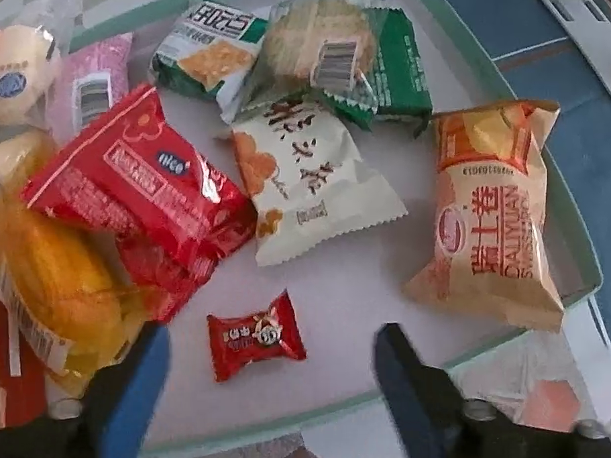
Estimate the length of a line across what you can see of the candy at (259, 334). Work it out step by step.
Real span ~ 3.6 cm
Edge pixels: (210, 348), (297, 324)
Span in the image = sqrt((297 - 210)**2 + (348 - 324)**2) = 90 px
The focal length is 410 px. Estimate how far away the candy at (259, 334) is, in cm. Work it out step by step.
Depth = focal length * real span / span in the image = 410 * 3.6 / 90 = 16.4 cm
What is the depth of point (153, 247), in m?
0.161
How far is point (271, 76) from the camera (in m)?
0.173
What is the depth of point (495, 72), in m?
0.171
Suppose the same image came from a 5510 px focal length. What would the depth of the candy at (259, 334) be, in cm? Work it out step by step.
Depth = focal length * real span / span in the image = 5510 * 3.6 / 90 = 220.4 cm
